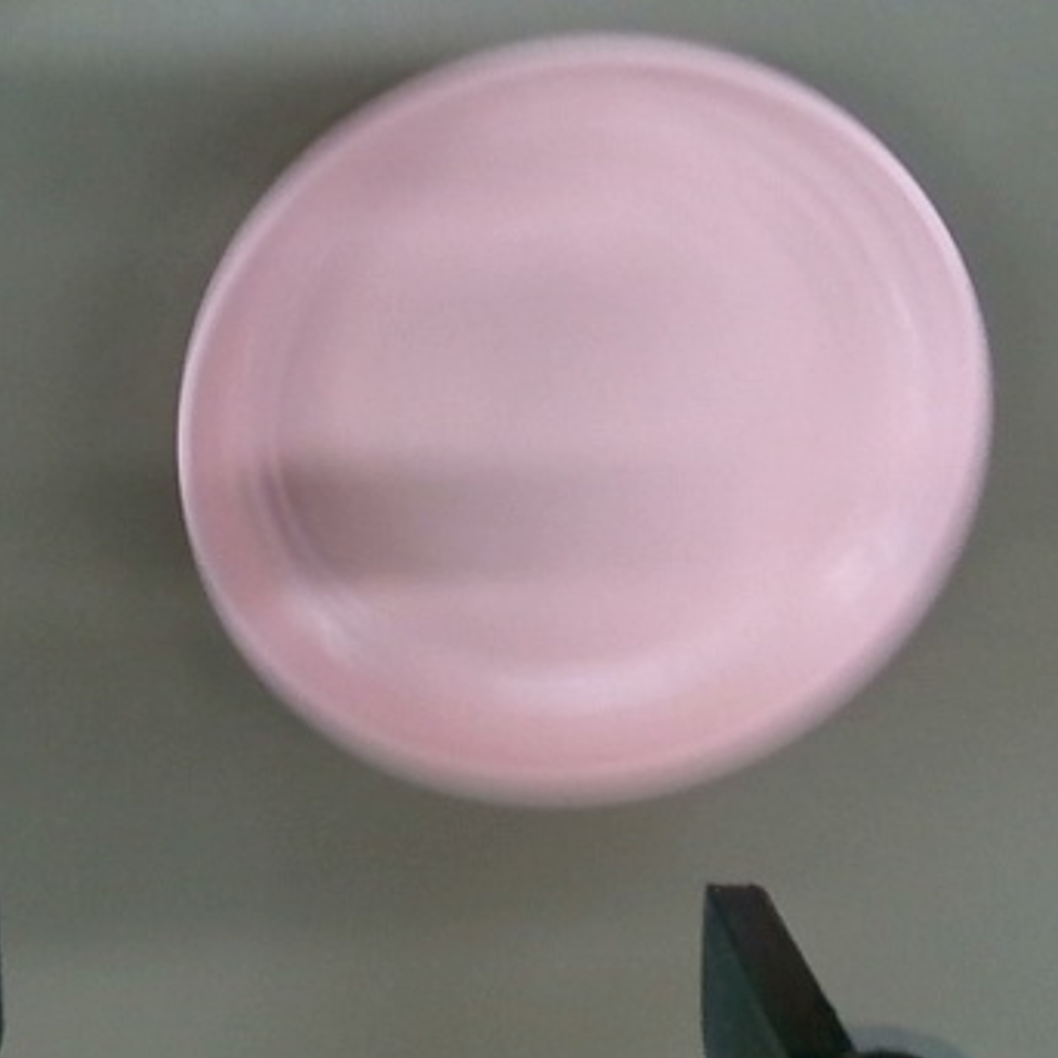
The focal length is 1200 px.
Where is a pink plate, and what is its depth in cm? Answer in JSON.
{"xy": [581, 417], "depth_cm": 31.0}
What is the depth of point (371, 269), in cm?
28.6
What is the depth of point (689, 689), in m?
0.336
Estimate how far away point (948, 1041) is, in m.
0.411
